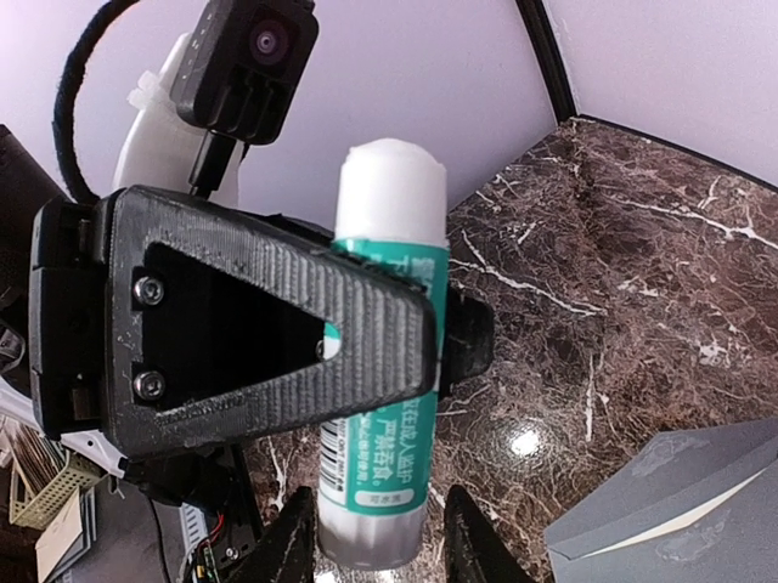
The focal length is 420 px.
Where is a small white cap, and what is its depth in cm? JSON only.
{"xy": [393, 181], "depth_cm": 7.4}
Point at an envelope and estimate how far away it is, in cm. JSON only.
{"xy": [687, 513], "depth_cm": 22.5}
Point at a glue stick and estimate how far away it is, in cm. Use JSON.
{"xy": [377, 452], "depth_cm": 7.1}
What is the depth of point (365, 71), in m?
0.48
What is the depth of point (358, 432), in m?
0.07
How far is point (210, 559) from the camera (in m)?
0.39
